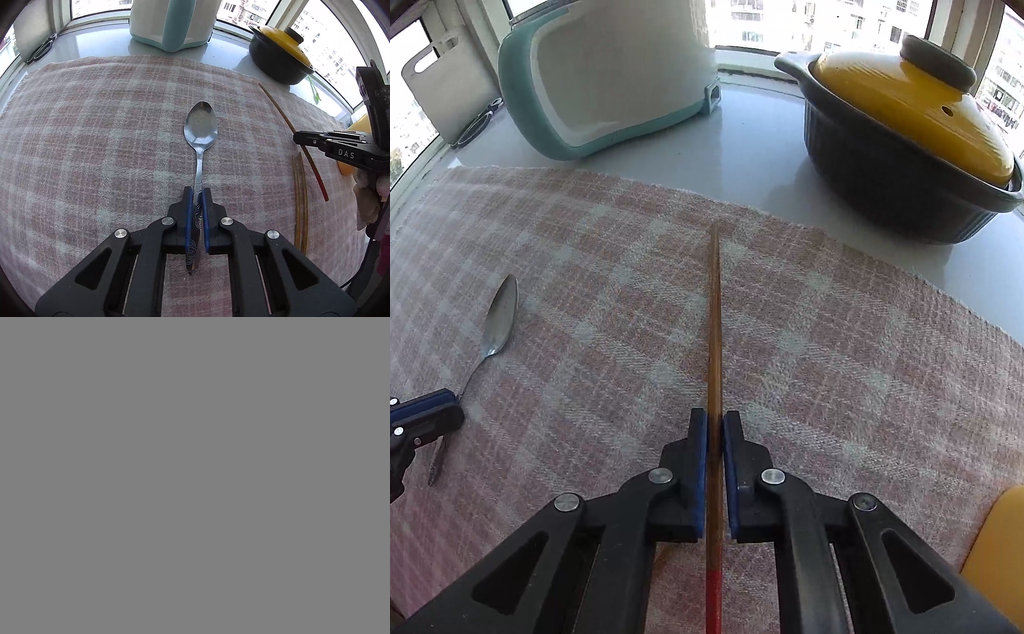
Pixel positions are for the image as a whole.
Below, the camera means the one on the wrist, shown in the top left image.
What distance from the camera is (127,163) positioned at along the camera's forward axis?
0.12m

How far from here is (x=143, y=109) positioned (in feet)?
0.49

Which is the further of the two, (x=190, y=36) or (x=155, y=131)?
(x=190, y=36)

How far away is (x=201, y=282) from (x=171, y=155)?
4.76 inches

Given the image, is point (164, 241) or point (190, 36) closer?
point (164, 241)

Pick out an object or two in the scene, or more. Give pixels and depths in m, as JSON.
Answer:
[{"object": "metal spoon", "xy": [201, 129], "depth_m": 0.152}, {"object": "pink checked cloth", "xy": [97, 146], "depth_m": 0.120}]

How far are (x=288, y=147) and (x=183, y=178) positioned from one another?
15.3 cm

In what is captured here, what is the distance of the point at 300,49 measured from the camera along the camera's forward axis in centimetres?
19.1

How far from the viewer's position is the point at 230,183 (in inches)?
5.52

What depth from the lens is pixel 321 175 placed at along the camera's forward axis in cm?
18.6

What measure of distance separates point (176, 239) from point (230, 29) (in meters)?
0.48

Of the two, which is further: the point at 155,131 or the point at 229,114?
the point at 229,114

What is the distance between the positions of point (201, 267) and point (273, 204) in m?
0.10

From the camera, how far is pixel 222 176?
0.461 ft

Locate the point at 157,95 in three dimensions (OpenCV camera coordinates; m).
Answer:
(-0.044, -0.067, 0.160)

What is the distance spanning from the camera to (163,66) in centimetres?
18.5

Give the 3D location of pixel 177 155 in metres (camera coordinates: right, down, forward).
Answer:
(-0.017, 0.001, 0.138)

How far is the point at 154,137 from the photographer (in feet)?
0.46
